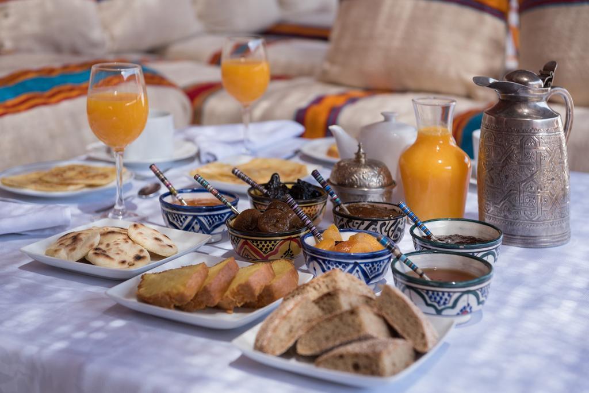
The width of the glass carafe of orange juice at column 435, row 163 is 10 cm.
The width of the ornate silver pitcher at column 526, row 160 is 11 cm.
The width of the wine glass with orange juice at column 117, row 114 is 9 cm.
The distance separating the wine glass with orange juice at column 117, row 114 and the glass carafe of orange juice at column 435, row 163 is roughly 46 cm.
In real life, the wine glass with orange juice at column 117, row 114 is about 23 cm long.
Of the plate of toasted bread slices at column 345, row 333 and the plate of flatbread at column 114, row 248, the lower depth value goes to the plate of toasted bread slices.
